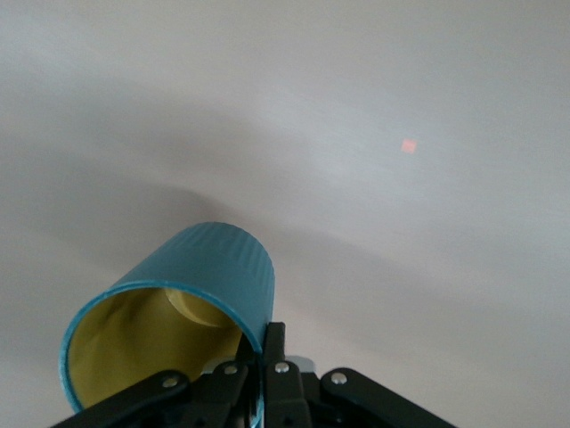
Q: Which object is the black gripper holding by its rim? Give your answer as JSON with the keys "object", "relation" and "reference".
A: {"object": "blue cup with a yellow inside", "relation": "held by its rim in", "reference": "black gripper"}
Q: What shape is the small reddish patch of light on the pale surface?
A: Roughly square
Q: Compared to point x=212, y=265, how much farther from the lens is point x=331, y=151? Answer in centimeters. Tell me briefly.
A: It's 15.8 cm deeper.
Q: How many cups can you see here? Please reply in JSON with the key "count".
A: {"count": 1}
